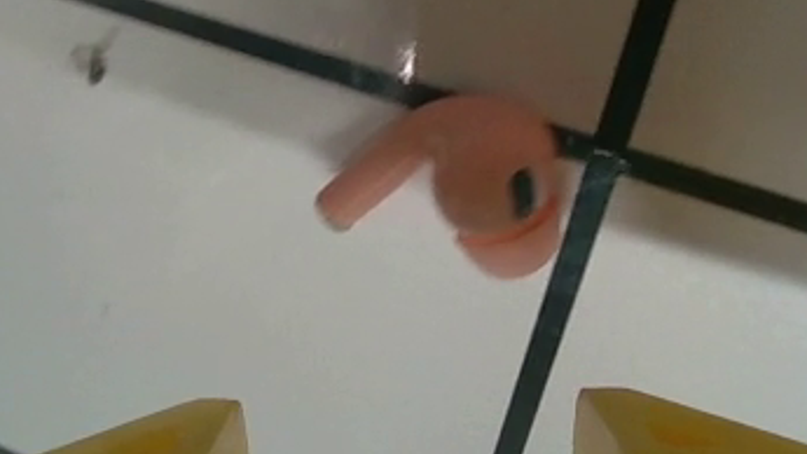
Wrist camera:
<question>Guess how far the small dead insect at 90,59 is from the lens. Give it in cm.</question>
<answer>The camera is 13.0 centimetres from the small dead insect at 90,59.</answer>
